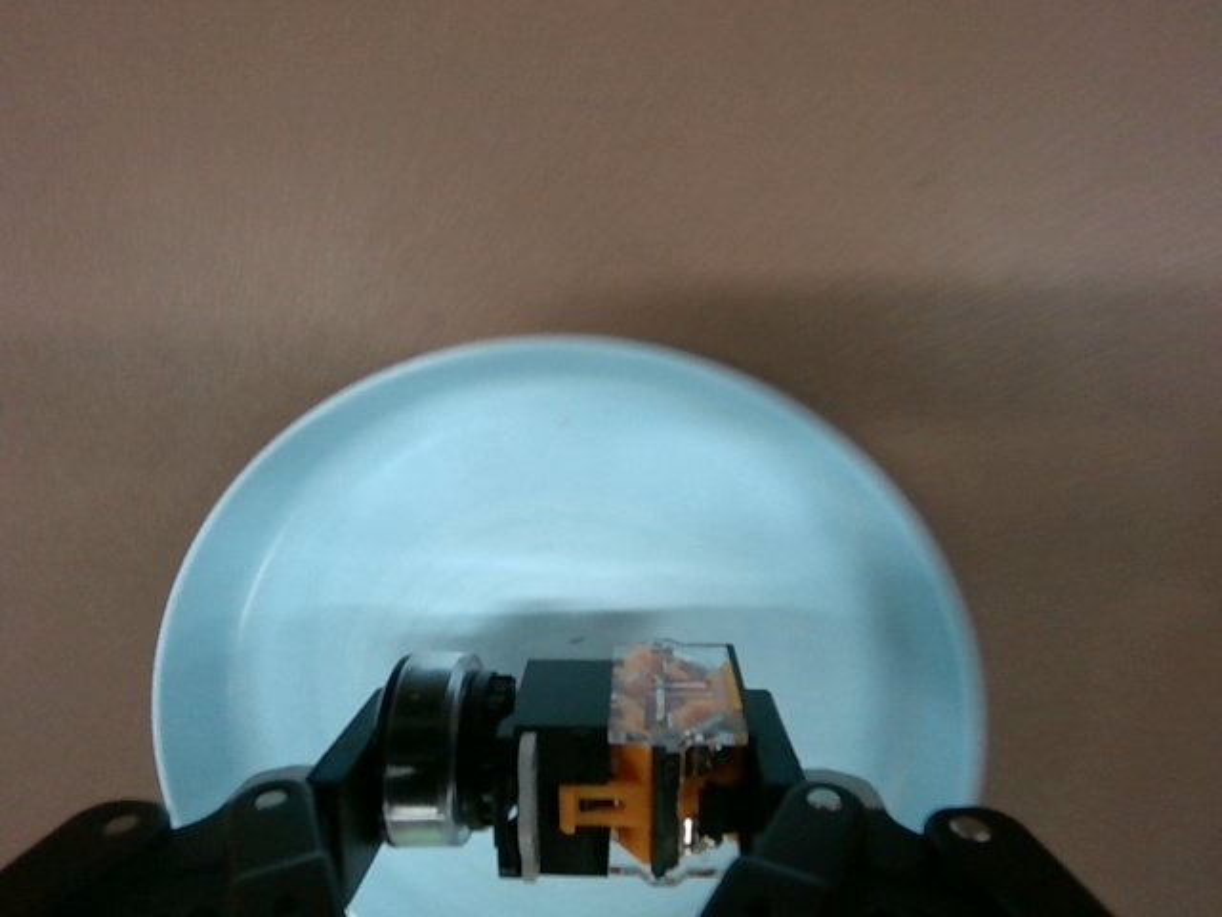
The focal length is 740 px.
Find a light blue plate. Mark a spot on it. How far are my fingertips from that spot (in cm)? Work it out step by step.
Where the fingertips would meet: at (570, 746), depth: about 16.4 cm
Light blue plate: at (510, 501), depth: about 16.5 cm
Forward = object depth - fingertip depth = 16.5 - 16.4 = 0.1 cm
Right of the fingertips: about -1.3 cm
Down from the fingertips: about -5.4 cm
Total distance = sqrt(forward^2 + right^2 + down^2) = sqrt(0.1^2 + (-1.3)^2 + (-5.4)^2) = 5.6 cm
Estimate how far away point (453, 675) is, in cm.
13.8
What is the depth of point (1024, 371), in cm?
16.6
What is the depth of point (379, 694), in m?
0.150
